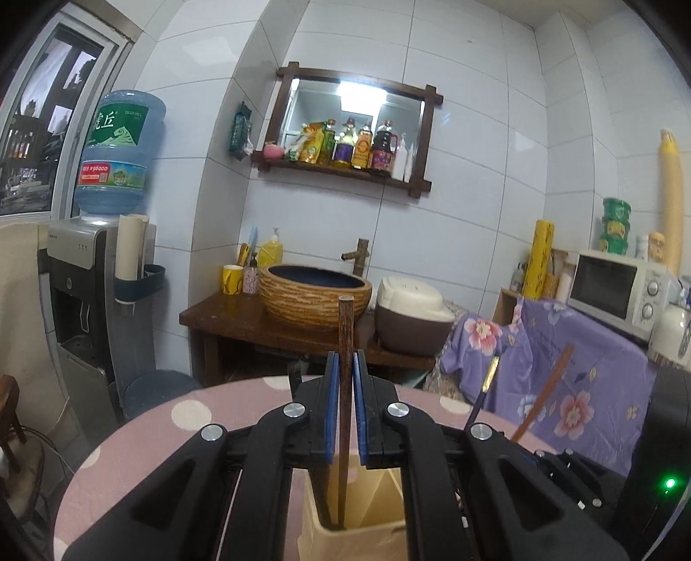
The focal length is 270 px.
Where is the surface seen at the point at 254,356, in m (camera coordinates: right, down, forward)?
(-0.364, 0.301, 0.992)

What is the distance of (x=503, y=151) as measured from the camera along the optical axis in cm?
106.1

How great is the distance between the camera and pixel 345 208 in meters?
1.110

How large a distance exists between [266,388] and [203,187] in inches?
24.88

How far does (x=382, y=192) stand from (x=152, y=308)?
1023mm

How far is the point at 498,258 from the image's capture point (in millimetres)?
1160

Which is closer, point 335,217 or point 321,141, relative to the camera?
point 321,141

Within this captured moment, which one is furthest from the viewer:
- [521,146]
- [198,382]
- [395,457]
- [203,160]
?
[521,146]

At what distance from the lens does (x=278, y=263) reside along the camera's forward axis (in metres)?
1.090

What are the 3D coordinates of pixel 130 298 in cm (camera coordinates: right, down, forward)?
(-57.5, 4.3, 54.1)

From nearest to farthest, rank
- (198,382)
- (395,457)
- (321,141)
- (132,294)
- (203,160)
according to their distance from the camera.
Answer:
(395,457) → (132,294) → (203,160) → (198,382) → (321,141)

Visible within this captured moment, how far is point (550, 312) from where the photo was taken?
805 mm

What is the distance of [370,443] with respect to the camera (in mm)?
64

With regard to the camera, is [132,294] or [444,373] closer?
[132,294]

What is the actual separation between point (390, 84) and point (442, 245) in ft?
2.589

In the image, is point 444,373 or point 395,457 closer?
point 395,457

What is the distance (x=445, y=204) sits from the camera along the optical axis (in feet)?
3.650

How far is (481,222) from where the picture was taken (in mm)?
1128

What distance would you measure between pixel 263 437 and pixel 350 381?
2.27 inches

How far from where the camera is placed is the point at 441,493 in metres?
0.043

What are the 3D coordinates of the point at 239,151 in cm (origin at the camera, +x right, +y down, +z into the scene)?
(-36.7, -45.3, 79.9)

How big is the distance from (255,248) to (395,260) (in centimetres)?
61.4

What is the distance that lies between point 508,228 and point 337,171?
2.828ft
